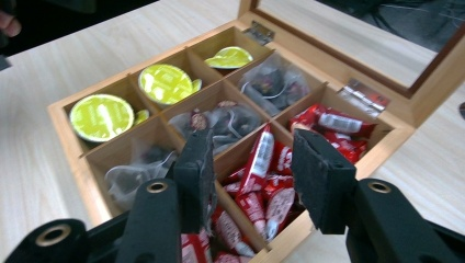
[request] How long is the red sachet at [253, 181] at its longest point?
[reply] 54 mm
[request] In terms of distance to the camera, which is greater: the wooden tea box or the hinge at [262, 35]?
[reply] The hinge
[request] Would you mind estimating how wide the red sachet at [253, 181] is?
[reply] 15 mm
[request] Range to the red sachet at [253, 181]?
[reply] 174 mm
